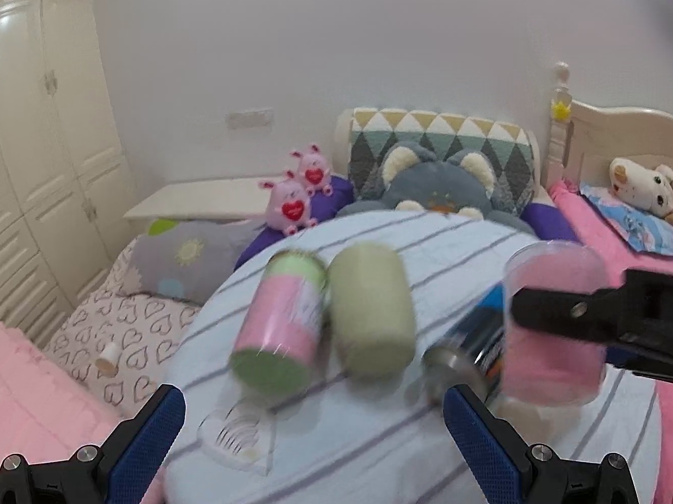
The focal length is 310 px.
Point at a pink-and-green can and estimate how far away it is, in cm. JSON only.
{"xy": [272, 358], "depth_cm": 21.9}
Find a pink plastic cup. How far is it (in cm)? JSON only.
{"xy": [545, 369], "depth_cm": 10.9}
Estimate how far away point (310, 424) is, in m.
0.23
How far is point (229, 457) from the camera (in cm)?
21.2
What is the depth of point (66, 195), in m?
1.24
